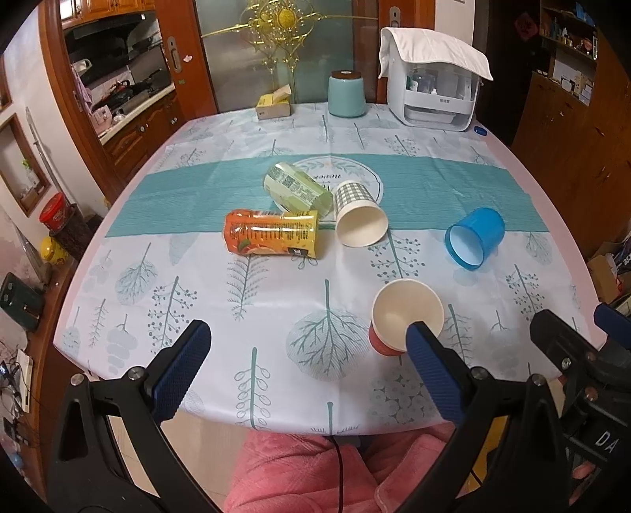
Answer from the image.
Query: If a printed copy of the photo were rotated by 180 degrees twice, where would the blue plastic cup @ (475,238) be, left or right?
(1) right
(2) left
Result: 1
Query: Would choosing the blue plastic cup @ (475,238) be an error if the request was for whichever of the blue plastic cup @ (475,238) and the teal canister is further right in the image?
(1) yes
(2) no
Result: 2
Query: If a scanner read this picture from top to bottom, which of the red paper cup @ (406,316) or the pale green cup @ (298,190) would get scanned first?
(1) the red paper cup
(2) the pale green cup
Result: 2
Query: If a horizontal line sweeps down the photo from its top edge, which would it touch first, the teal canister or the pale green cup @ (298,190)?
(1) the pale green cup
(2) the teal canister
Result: 2
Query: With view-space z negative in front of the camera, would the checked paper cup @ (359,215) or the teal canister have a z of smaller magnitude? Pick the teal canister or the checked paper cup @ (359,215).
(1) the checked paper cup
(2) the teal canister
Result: 1
